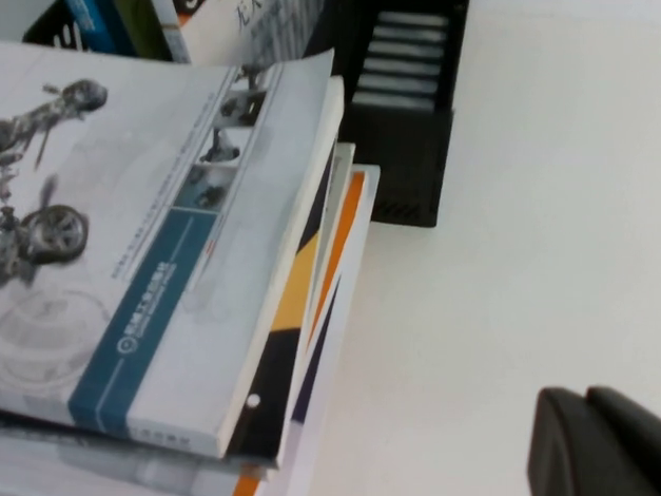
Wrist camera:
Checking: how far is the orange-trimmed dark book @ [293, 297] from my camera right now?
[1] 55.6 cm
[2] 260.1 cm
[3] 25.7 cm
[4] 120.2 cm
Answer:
[3] 25.7 cm
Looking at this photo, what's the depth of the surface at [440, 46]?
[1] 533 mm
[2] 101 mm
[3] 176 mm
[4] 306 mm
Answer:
[1] 533 mm
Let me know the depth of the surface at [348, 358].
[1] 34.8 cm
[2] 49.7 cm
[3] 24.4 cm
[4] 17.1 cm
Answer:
[1] 34.8 cm
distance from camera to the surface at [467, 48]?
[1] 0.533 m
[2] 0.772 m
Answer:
[1] 0.533 m
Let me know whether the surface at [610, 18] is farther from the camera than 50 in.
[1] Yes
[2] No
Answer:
[2] No
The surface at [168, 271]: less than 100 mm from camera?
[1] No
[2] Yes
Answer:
[1] No
